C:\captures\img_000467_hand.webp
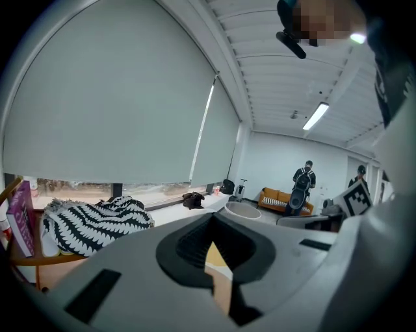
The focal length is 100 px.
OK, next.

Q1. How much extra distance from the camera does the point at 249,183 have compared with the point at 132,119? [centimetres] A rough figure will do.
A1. 288

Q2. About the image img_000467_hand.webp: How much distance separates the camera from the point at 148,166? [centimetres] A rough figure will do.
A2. 78

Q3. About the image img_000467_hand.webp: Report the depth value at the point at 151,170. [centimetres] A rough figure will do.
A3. 81

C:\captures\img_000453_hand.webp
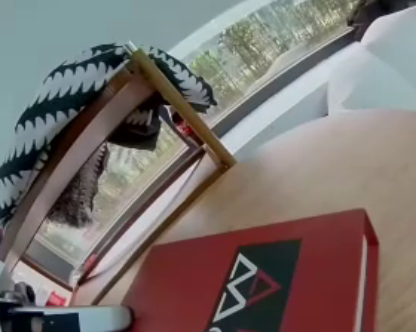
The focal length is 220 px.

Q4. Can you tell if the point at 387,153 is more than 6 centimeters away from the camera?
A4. yes

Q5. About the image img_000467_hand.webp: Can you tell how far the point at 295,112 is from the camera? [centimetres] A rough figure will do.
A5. 195

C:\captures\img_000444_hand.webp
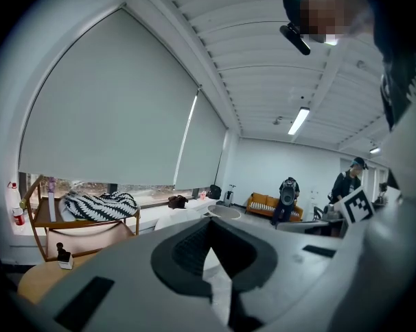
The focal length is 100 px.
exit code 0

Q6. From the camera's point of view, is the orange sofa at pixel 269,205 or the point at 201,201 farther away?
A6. orange sofa at pixel 269,205

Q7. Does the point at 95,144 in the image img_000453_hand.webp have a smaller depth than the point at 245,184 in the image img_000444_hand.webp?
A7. yes

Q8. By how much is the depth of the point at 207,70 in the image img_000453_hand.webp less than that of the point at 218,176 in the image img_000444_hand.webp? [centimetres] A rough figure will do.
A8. 215

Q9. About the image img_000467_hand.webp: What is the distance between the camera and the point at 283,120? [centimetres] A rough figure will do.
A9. 257

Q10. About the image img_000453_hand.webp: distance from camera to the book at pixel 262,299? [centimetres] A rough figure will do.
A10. 9

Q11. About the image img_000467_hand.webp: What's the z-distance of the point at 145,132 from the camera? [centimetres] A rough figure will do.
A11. 70

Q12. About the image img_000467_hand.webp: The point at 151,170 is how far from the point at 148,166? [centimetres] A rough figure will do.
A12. 4

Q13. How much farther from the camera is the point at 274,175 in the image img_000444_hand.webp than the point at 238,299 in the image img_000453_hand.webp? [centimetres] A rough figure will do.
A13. 320

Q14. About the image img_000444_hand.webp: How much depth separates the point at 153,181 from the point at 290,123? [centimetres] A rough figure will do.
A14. 120

